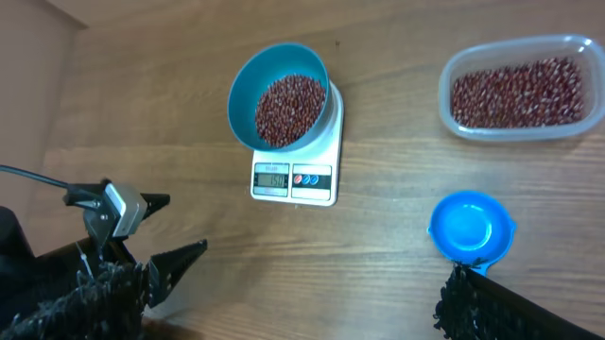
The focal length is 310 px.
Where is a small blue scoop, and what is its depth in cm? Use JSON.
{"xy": [471, 228], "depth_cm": 39.3}
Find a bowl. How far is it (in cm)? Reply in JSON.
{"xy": [288, 58], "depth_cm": 47.6}
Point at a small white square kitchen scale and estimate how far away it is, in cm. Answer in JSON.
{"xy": [295, 175], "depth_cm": 49.8}
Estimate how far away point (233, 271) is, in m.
0.53
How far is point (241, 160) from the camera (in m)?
0.57
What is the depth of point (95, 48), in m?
0.86
